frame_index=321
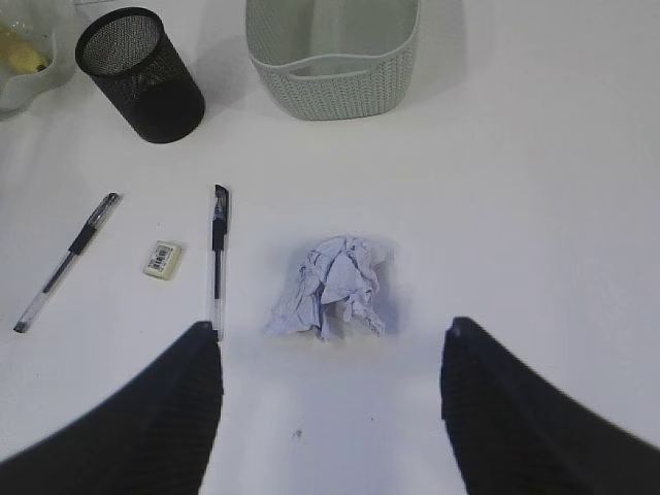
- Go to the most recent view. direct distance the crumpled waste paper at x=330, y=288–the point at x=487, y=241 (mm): 138
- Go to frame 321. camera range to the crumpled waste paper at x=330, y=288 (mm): 387
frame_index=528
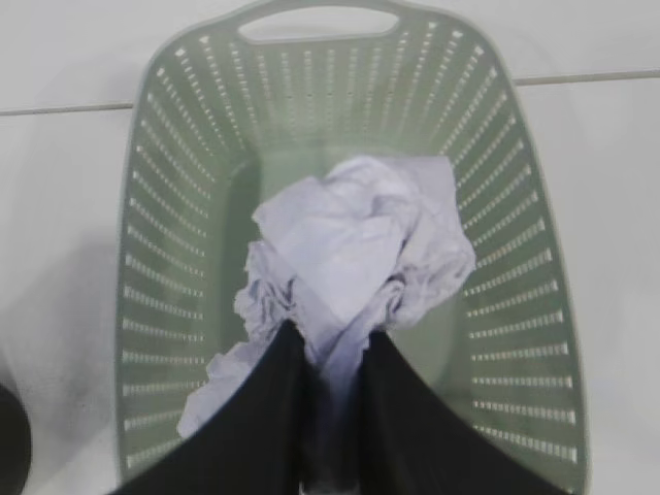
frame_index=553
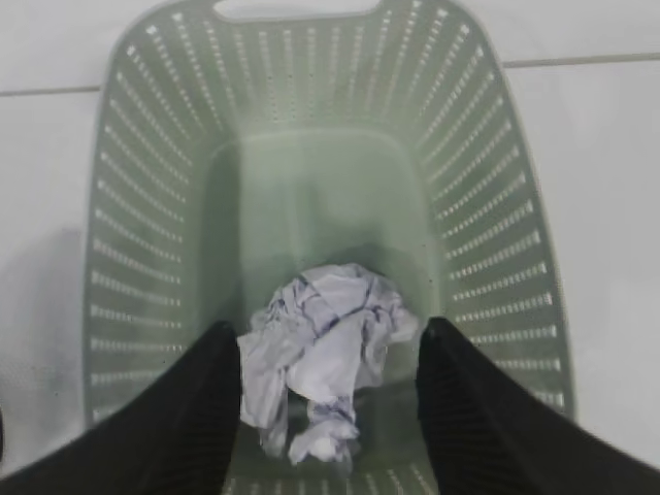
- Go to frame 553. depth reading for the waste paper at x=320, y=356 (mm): 201
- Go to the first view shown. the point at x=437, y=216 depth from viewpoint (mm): 439
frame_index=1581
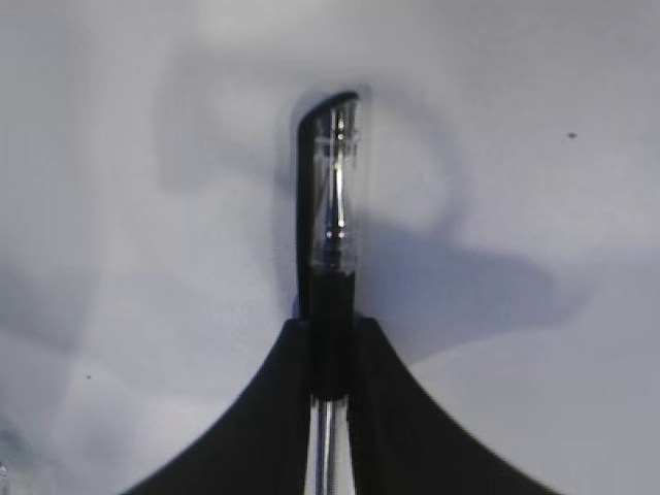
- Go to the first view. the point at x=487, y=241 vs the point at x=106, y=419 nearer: point at x=106, y=419
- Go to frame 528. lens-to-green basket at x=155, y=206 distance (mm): 206
